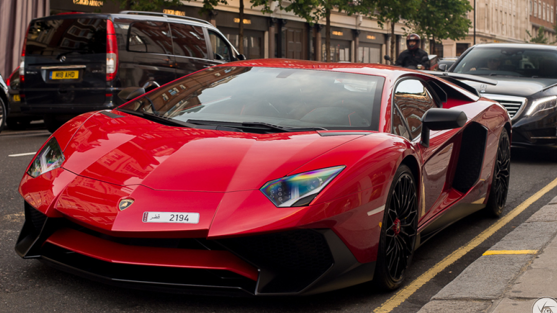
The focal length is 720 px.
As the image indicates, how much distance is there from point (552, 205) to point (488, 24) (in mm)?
74207

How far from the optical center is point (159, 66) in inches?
456

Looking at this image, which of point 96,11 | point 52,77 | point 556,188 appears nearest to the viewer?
point 556,188

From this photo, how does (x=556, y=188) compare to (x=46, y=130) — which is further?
(x=46, y=130)

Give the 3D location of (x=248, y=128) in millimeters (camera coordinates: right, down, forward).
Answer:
(-160, -147, 3781)

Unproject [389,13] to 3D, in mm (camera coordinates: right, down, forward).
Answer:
(5062, -6568, 32650)

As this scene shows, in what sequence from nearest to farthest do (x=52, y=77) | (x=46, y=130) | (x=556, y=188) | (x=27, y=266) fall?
1. (x=27, y=266)
2. (x=556, y=188)
3. (x=52, y=77)
4. (x=46, y=130)

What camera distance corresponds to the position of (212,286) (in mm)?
3097

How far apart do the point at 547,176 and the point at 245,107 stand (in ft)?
18.1

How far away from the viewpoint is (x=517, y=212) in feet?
20.3

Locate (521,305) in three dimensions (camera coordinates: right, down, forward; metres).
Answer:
(1.07, 0.65, 3.15)

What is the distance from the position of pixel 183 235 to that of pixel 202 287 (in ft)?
0.84

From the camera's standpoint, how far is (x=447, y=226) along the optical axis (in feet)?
15.6

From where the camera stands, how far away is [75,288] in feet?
11.5

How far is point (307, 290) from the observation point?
314cm

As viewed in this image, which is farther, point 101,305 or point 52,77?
point 52,77

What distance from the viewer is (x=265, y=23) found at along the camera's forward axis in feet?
112

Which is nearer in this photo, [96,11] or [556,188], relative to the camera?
[556,188]

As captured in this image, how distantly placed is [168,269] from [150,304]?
0.31m

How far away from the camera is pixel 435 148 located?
447cm

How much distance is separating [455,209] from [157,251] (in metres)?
2.46

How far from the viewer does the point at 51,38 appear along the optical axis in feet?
37.4

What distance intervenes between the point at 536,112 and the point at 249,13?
2471cm
